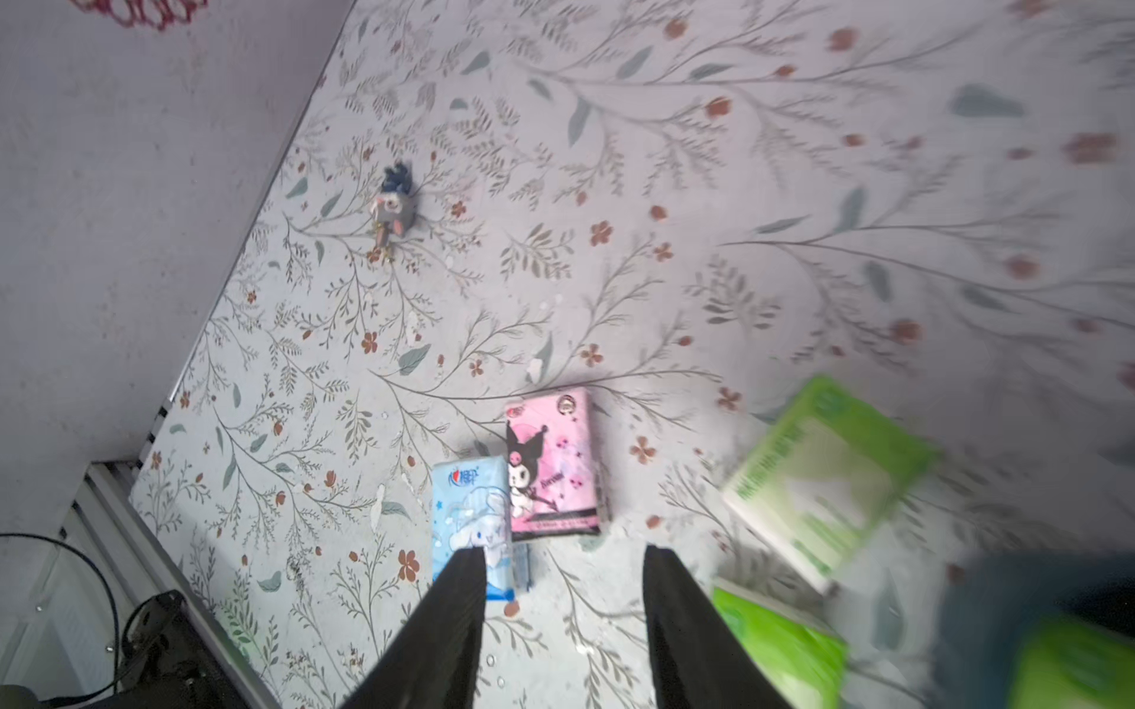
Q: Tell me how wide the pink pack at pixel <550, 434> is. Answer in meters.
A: About 0.050 m
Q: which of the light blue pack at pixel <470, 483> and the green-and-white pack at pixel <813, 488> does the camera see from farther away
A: The light blue pack
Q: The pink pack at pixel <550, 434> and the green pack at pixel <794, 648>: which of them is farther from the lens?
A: The pink pack
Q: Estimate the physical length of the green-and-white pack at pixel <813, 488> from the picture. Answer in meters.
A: About 0.071 m
